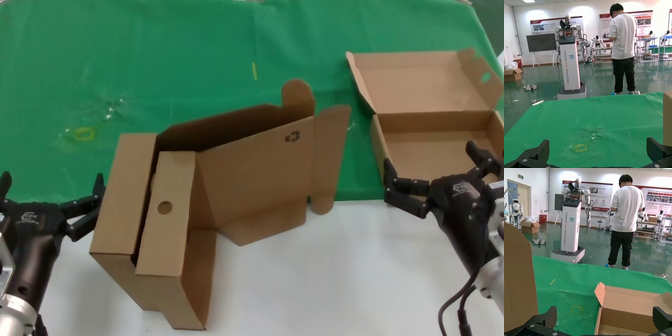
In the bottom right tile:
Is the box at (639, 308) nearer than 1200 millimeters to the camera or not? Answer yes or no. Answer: yes
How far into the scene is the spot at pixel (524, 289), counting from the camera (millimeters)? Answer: The depth is 222 millimeters.
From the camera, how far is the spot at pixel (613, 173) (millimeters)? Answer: That's 5929 millimeters.
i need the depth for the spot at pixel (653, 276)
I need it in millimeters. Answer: Looks like 707 millimeters.
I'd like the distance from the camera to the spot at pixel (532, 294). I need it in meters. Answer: Around 0.226 meters.
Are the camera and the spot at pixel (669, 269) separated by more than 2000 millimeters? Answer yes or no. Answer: yes
